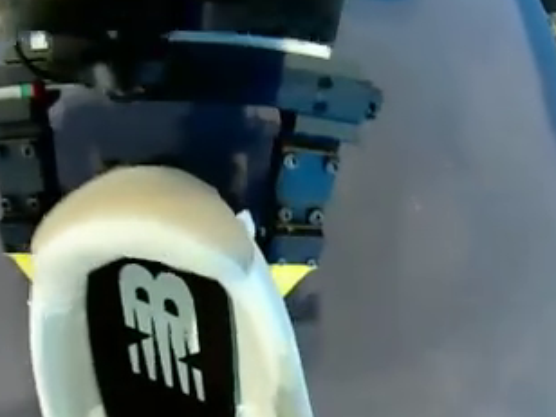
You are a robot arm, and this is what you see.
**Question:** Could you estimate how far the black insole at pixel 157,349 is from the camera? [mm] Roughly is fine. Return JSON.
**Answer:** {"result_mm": 140}

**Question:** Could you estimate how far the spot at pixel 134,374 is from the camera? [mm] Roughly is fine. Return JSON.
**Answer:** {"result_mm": 137}

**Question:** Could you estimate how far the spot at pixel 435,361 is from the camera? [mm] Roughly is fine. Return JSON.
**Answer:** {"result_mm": 214}

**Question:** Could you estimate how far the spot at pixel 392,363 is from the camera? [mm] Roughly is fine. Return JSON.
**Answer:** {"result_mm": 206}

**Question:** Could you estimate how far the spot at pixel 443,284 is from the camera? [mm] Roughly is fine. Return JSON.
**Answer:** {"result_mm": 220}

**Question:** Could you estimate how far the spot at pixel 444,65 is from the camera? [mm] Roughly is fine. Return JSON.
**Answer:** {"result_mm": 241}

